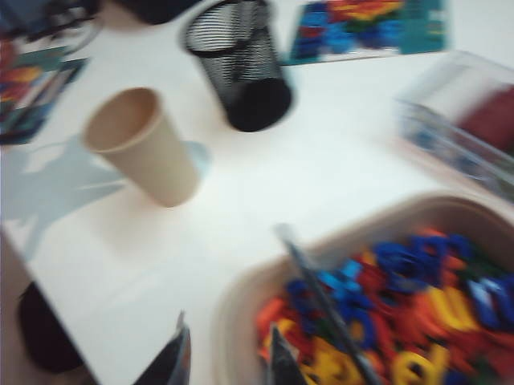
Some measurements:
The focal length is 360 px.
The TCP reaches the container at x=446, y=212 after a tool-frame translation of 12.2 cm to the right, 4.9 cm down and 12.8 cm forward.
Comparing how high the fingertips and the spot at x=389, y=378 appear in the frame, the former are higher.
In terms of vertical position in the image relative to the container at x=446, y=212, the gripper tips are further down.
